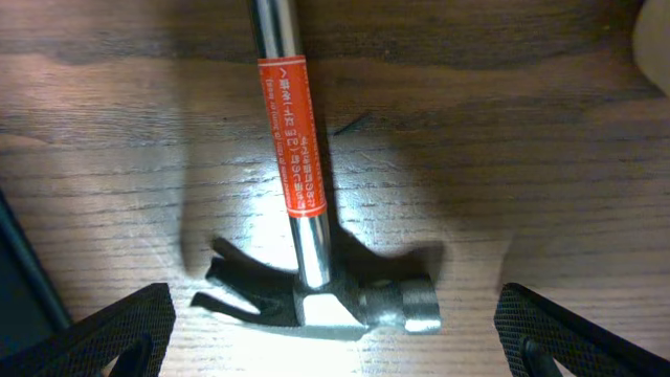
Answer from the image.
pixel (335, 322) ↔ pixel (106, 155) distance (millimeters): 77
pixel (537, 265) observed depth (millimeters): 96
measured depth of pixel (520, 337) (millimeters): 84
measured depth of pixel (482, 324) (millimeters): 107
